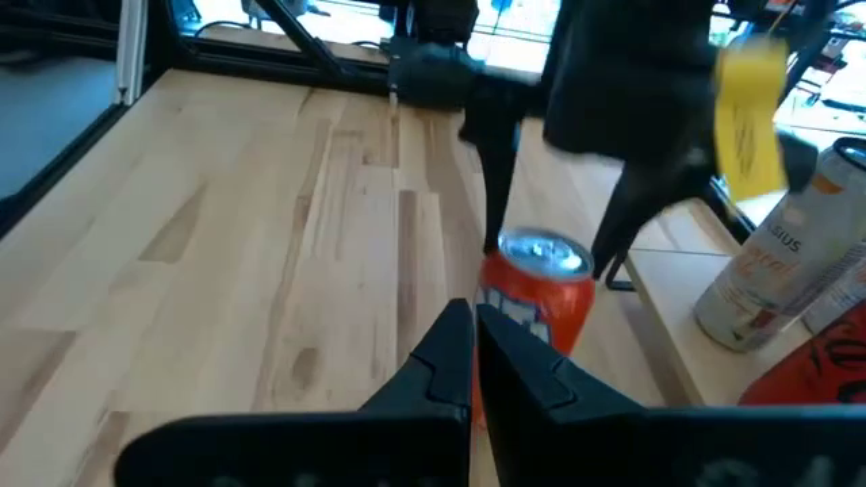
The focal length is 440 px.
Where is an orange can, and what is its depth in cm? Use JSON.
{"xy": [536, 283], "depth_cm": 23.9}
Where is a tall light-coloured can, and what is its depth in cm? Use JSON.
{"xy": [804, 248], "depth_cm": 26.9}
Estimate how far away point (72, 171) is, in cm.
41.5
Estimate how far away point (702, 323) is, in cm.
34.2
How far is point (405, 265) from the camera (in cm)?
40.4
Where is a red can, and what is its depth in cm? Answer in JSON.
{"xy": [819, 376], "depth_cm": 23.5}
